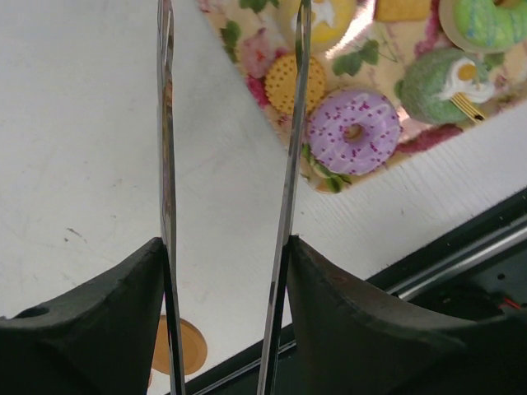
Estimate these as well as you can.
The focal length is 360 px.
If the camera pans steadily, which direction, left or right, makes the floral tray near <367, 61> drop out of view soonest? left
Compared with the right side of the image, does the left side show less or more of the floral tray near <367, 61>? less
